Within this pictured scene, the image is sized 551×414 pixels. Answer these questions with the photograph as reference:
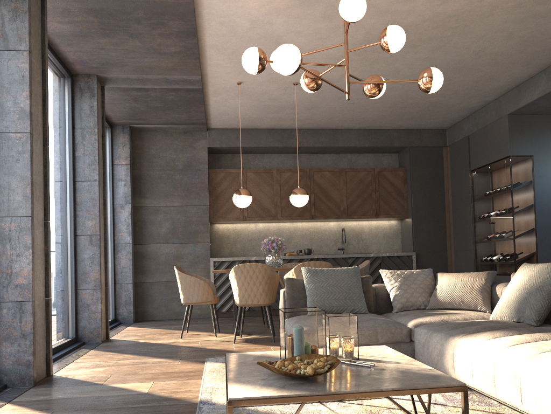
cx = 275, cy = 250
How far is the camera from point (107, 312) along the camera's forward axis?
559cm

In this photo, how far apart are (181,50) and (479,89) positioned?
3949 mm

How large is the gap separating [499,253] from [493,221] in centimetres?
48

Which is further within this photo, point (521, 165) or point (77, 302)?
point (521, 165)

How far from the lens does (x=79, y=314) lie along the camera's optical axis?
17.2 feet

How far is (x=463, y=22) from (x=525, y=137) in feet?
8.58

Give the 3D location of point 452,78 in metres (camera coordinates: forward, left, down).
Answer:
(5.92, -2.20, -2.14)

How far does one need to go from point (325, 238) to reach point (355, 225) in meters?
0.59

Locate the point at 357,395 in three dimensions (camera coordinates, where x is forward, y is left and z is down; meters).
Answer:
(1.79, -0.31, 0.55)

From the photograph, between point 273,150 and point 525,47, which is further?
point 273,150

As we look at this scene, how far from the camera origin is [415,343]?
341cm

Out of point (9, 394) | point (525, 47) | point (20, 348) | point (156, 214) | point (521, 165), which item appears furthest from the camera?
point (156, 214)

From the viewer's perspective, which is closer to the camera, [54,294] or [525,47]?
[54,294]

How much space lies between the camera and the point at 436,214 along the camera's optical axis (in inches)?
318

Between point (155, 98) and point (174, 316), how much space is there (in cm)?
331

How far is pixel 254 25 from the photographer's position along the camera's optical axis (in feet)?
14.6

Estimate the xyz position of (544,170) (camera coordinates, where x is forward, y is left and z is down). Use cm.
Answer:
(649, -368, -109)

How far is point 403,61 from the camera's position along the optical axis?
17.6 feet

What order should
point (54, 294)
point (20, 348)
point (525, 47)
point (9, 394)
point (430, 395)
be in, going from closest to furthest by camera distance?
point (430, 395) → point (9, 394) → point (20, 348) → point (54, 294) → point (525, 47)

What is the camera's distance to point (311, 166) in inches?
330

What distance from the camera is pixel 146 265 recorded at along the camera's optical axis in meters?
7.52

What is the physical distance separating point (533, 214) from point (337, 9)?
4.05 m

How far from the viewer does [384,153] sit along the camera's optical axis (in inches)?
336
